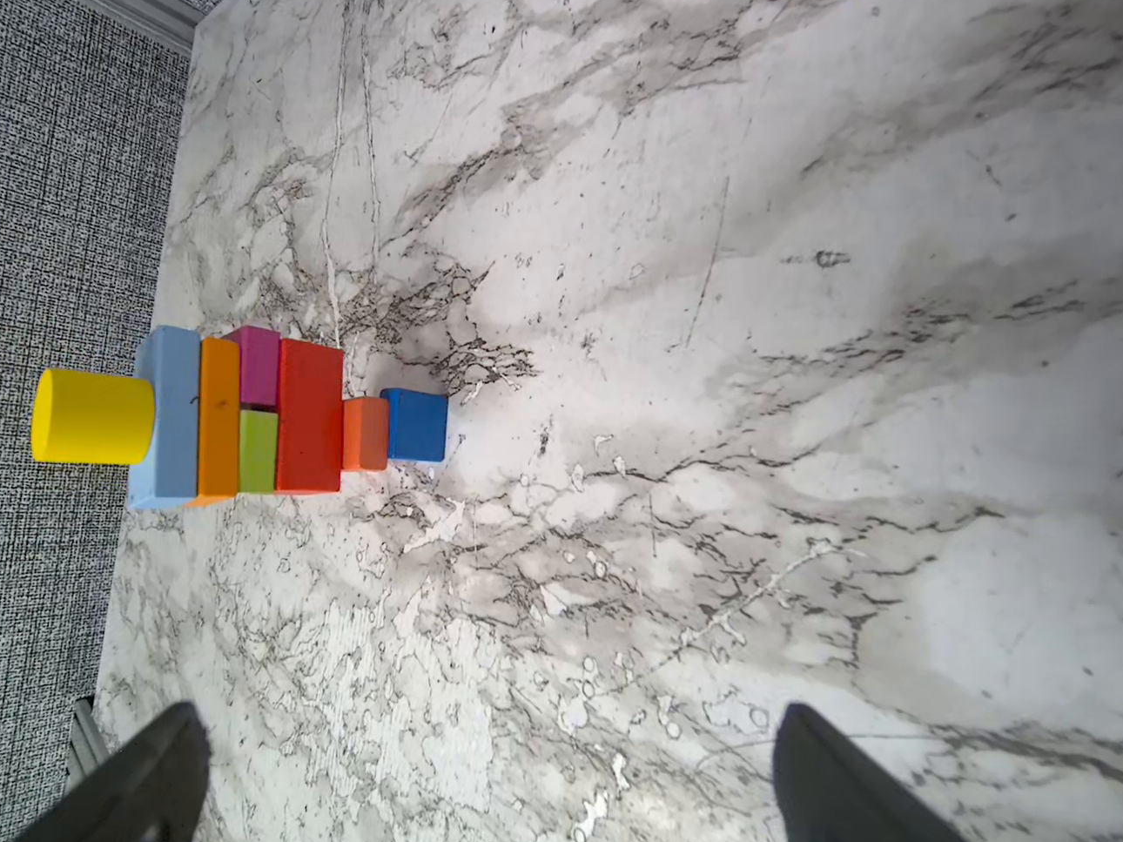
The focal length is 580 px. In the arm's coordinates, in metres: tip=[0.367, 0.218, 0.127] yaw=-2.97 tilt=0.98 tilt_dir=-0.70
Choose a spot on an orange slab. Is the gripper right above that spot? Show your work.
Orange slab: pixel (217, 395)
Going straight down, the gripper lands at: (748, 649)
Offset right in the picture ≈ -0.153 m
Offset up in the picture ≈ 0.081 m
Picture right, in the arm's axes = (cos(yaw), sin(yaw)) = (cos(-2.97), sin(-2.97)) = (-0.985, -0.171)
Picture up, in the arm's axes = (-sin(yaw), cos(yaw)) = (0.171, -0.985)
Move = offset right × picture right + offset up × picture up = -0.153 × (-0.985, -0.171) + 0.081 × (0.171, -0.985) = (0.165, -0.054) m
New position = tip + move = (0.367, 0.218) + (0.165, -0.054) = (0.532, 0.164) m
Length of the move = √(0.165² + (-0.054)²) = 0.174 m
Lined up (within 0.02 m)? 0.174 ≥ 0.02, so no
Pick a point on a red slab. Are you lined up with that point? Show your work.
Red slab: pixel (310, 367)
Going straight down, the gripper lands at: (748, 649)
Offset right in the picture ≈ -0.150 m
Offset up in the picture ≈ 0.099 m
Picture right, in the arm's axes = (cos(yaw), sin(yaw)) = (cos(-2.97), sin(-2.97)) = (-0.985, -0.171)
Picture up, in the arm's axes = (-sin(yaw), cos(yaw)) = (0.171, -0.985)
Move = offset right × picture right + offset up × picture up = -0.150 × (-0.985, -0.171) + 0.099 × (0.171, -0.985) = (0.165, -0.072) m
New position = tip + move = (0.367, 0.218) + (0.165, -0.072) = (0.532, 0.146) m
Length of the move = √(0.165² + (-0.072)²) = 0.180 m
Lined up (within 0.02 m)? 0.180 ≥ 0.02, so no
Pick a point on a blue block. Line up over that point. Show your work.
Blue block: pixel (171, 352)
Going straight down, the gripper lands at: (748, 649)
Offset right in the picture ≈ -0.157 m
Offset up in the picture ≈ 0.094 m
Picture right, in the arm's axes = (cos(yaw), sin(yaw)) = (cos(-2.97), sin(-2.97)) = (-0.985, -0.171)
Picture up, in the arm's axes = (-sin(yaw), cos(yaw)) = (0.171, -0.985)
Move = offset right × picture right + offset up × picture up = -0.157 × (-0.985, -0.171) + 0.094 × (0.171, -0.985) = (0.171, -0.066) m
New position = tip + move = (0.367, 0.218) + (0.171, -0.066) = (0.538, 0.152) m
Length of the move = √(0.171² + (-0.066)²) = 0.183 m
Lined up already (within 0.02 m)? 0.183 ≥ 0.02, so no
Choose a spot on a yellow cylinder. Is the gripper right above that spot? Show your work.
Yellow cylinder: pixel (95, 414)
Going straight down, the gripper lands at: (748, 649)
Offset right in the picture ≈ -0.157 m
Offset up in the picture ≈ 0.070 m
Picture right, in the arm's axes = (cos(yaw), sin(yaw)) = (cos(-2.97), sin(-2.97)) = (-0.985, -0.171)
Picture up, in the arm's axes = (-sin(yaw), cos(yaw)) = (0.171, -0.985)
Move = offset right × picture right + offset up × picture up = -0.157 × (-0.985, -0.171) + 0.070 × (0.171, -0.985) = (0.167, -0.042) m
New position = tip + move = (0.367, 0.218) + (0.167, -0.042) = (0.534, 0.176) m
Length of the move = √(0.167² + (-0.042)²) = 0.172 m
Lined up (within 0.02 m)? 0.172 ≥ 0.02, so no
